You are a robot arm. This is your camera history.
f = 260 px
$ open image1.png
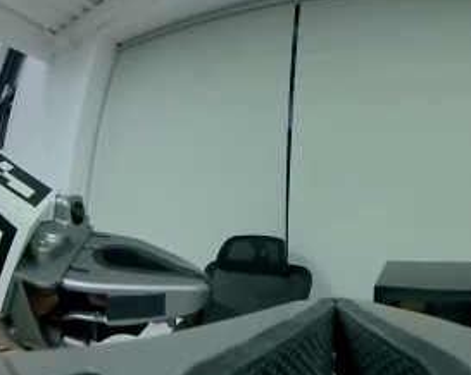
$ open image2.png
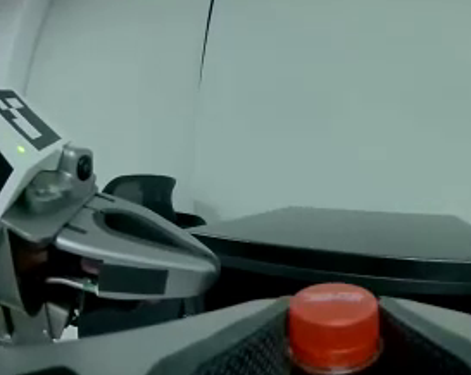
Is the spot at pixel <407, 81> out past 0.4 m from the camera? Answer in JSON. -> {"estimate": true}
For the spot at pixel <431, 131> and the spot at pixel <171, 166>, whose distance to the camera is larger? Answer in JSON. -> {"estimate": "spot at pixel <171, 166>"}
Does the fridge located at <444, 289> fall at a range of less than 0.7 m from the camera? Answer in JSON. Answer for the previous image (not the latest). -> {"estimate": true}
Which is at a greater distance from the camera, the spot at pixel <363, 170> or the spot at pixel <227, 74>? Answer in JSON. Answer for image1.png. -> {"estimate": "spot at pixel <227, 74>"}
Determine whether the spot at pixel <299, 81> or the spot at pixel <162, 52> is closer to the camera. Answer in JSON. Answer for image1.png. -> {"estimate": "spot at pixel <299, 81>"}
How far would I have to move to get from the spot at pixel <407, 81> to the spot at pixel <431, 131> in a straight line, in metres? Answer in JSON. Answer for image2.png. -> {"estimate_m": 0.199}
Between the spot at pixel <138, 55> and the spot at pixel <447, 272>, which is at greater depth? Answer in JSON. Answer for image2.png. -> {"estimate": "spot at pixel <138, 55>"}
